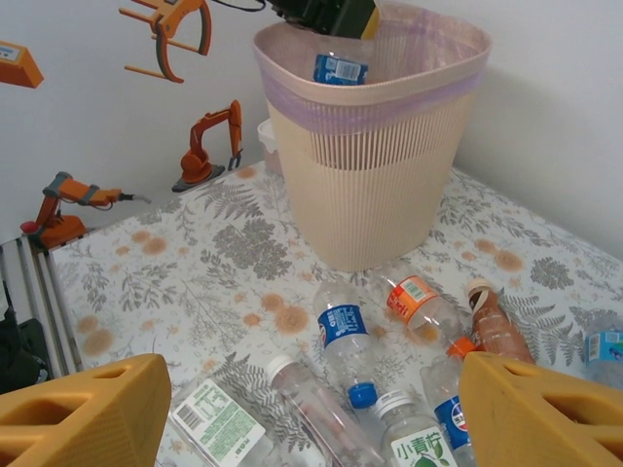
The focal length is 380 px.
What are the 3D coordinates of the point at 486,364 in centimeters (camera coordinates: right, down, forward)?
(3.8, 2.9, 8.3)

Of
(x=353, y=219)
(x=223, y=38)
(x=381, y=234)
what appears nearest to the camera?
(x=353, y=219)

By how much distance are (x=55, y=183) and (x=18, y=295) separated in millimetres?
202

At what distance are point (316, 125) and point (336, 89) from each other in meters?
0.053

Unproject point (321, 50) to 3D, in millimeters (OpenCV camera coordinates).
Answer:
(11, -220, 460)

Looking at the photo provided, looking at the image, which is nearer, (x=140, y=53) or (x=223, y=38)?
(x=140, y=53)

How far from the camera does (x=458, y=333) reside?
47.1 cm

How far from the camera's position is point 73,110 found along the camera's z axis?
0.624 m

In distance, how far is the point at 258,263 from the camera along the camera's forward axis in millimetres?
608

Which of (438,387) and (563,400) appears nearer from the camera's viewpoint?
(563,400)

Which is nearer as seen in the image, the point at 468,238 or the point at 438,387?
the point at 438,387

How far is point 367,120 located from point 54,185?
585mm

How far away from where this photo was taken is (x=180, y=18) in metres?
0.644

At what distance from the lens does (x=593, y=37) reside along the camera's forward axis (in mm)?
523

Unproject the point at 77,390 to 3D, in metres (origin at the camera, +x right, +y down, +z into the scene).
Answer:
(-0.045, 0.030, 0.072)

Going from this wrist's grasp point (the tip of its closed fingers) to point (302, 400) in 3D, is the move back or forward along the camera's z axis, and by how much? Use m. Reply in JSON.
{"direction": "forward", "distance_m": 0.302}

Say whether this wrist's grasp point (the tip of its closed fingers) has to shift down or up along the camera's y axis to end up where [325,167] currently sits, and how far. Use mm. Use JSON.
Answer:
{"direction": "up", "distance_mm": 110}

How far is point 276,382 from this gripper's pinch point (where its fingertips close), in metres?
0.355

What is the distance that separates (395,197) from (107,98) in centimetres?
51.3

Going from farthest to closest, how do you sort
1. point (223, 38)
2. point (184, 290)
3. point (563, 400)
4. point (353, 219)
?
1. point (223, 38)
2. point (184, 290)
3. point (353, 219)
4. point (563, 400)

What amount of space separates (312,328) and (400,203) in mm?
204

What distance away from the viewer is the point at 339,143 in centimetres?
41.4

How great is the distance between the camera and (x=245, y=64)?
2.489 ft

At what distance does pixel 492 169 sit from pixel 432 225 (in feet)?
0.688

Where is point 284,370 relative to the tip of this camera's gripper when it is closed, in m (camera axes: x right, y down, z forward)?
(-0.031, 0.117, 0.328)

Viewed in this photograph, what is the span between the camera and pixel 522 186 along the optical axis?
0.708 metres

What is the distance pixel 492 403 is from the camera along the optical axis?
7.9 cm
